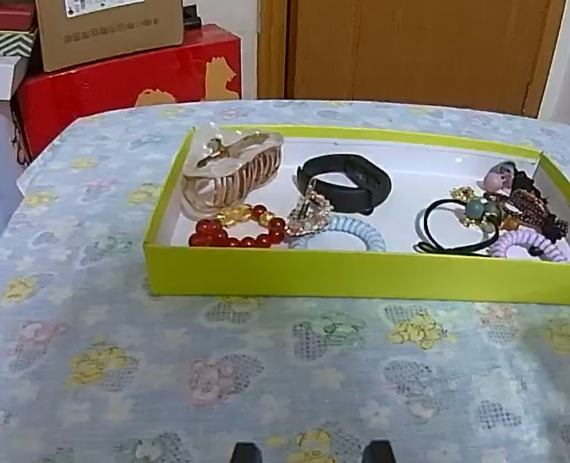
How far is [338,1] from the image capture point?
0.99m

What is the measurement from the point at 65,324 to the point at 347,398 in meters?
0.15

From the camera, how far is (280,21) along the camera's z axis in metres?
0.99

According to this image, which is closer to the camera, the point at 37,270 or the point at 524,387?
the point at 524,387

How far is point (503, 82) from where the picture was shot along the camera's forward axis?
50.88 inches

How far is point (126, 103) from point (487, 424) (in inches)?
30.83

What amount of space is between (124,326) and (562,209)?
308 mm

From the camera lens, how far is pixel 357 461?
0.18m

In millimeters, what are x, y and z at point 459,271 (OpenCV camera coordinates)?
(91, 19, 246)

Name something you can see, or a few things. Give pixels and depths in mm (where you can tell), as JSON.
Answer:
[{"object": "light blue spiral hair tie", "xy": [344, 237]}, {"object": "black elastic hair tie", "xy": [447, 229]}, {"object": "desk", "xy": [125, 389], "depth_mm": 208}, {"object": "black band", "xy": [344, 180]}, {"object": "red box", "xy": [125, 88], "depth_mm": 794}, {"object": "shallow lime-green tray", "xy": [380, 281], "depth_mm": 252}]

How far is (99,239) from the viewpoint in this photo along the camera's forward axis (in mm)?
304

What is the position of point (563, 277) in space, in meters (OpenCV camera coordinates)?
(0.157, 0.020, 0.245)

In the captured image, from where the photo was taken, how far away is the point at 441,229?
1.024ft

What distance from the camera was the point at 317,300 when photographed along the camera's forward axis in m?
0.26

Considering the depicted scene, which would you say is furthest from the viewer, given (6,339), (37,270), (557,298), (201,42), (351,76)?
(351,76)

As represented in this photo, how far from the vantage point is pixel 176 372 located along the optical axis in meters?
0.22

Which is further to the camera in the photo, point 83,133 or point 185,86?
point 185,86

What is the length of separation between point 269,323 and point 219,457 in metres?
0.08
